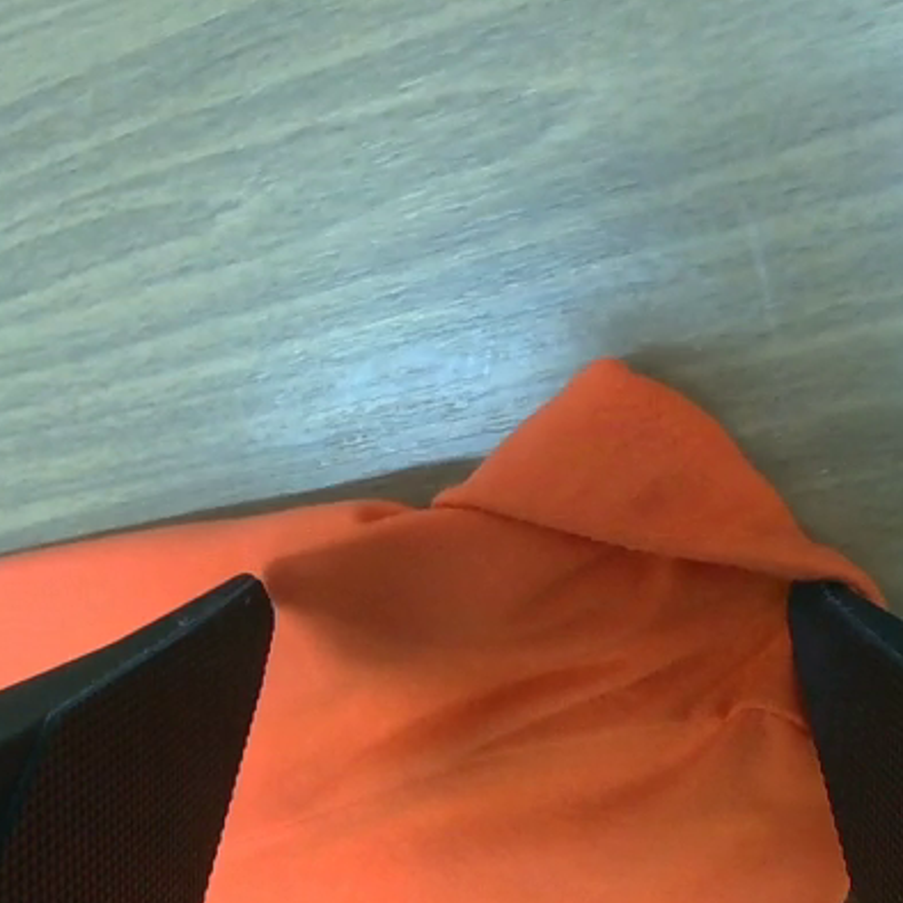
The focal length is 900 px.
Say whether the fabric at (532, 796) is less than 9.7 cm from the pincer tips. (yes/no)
yes
